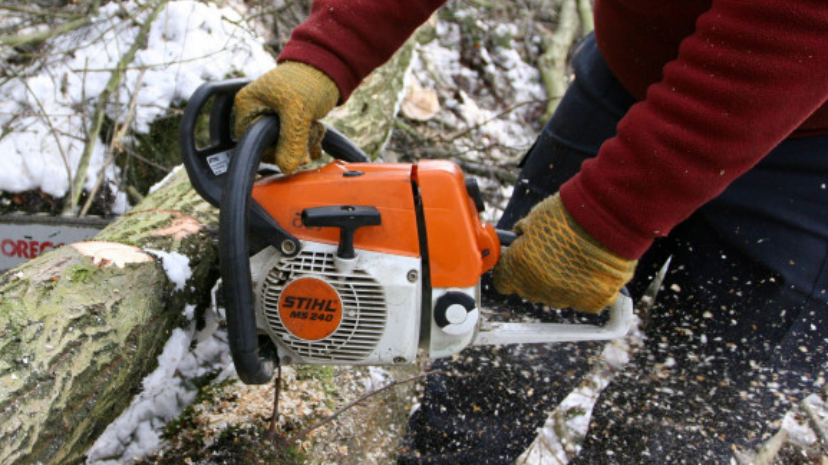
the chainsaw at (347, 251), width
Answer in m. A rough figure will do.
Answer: 0.22
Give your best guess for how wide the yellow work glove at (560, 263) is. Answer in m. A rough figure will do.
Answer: 0.10
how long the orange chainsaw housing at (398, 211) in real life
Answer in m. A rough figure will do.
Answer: 0.22
